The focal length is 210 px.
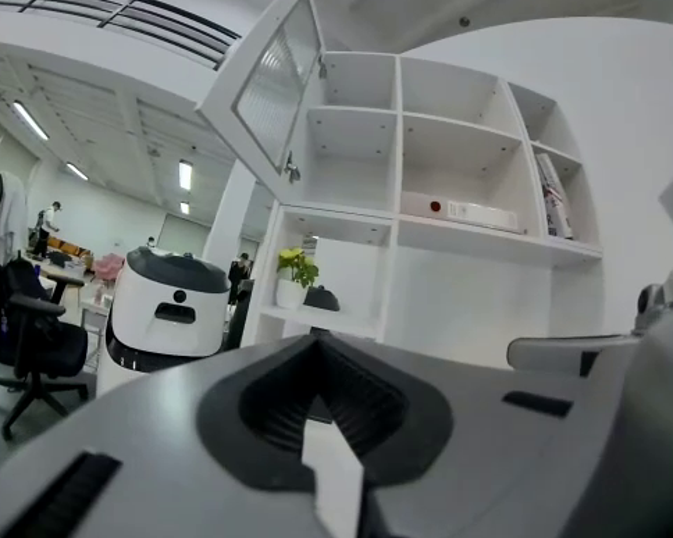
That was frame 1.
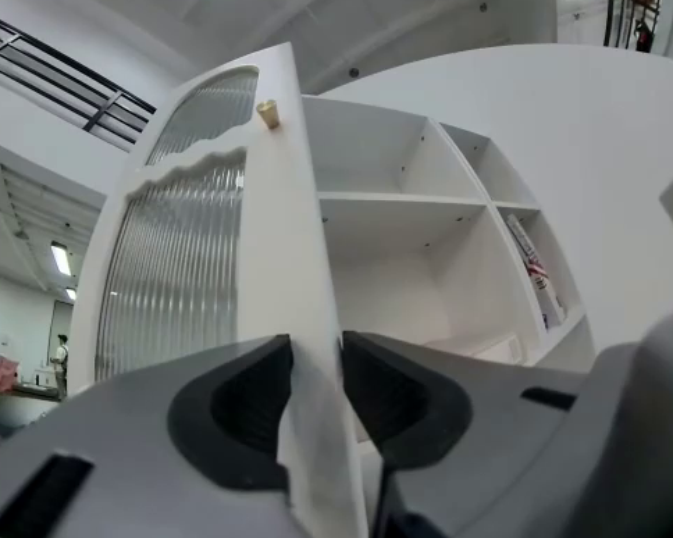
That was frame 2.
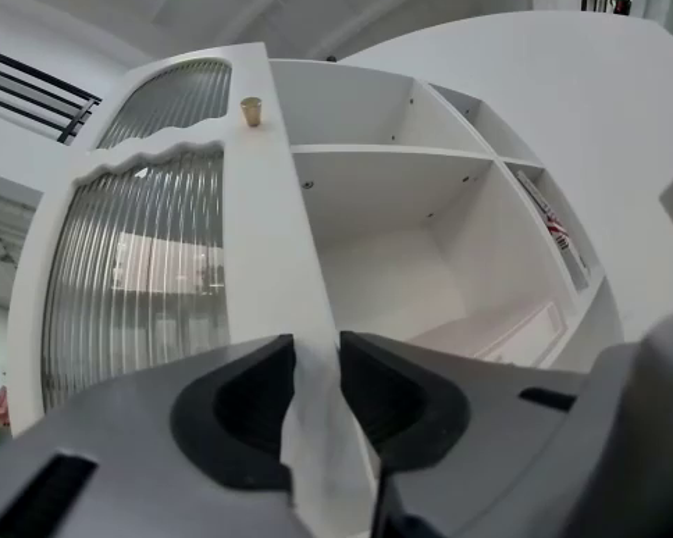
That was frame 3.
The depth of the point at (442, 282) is 48 cm.
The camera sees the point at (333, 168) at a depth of 25 cm.
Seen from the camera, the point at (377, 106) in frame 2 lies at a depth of 44 cm.
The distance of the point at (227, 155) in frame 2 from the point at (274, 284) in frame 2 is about 12 cm.
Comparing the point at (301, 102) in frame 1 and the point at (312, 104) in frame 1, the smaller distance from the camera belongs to the point at (301, 102) in frame 1.
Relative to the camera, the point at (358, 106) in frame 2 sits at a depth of 43 cm.
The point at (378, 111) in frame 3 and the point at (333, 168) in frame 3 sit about 40 cm from each other.
